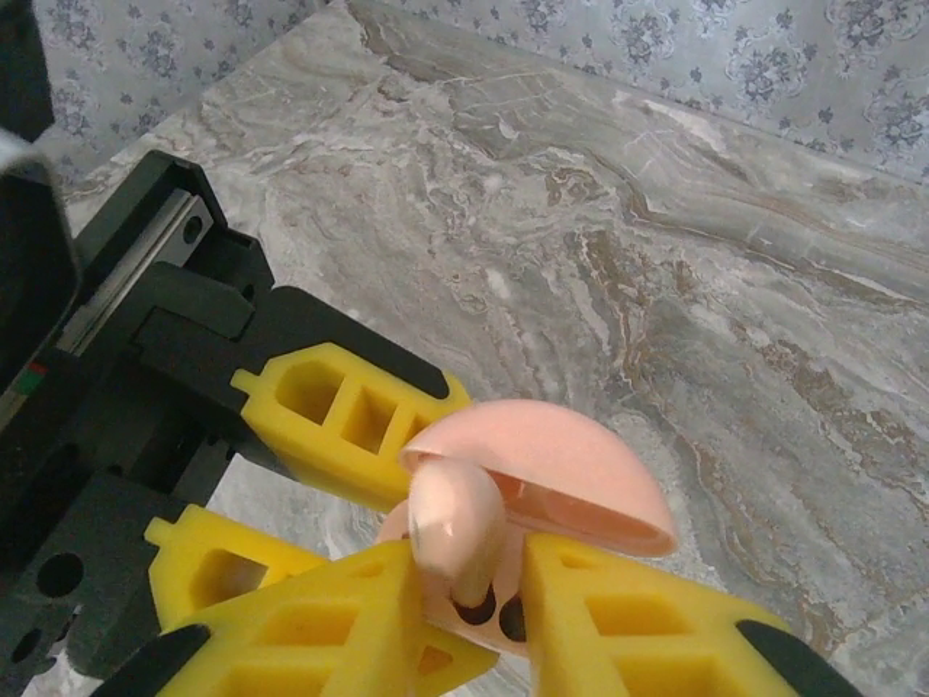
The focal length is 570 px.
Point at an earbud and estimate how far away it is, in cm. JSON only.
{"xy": [456, 501], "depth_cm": 8.0}
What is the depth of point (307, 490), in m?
0.366
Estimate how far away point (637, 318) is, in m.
0.404
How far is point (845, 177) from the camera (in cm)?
44.7
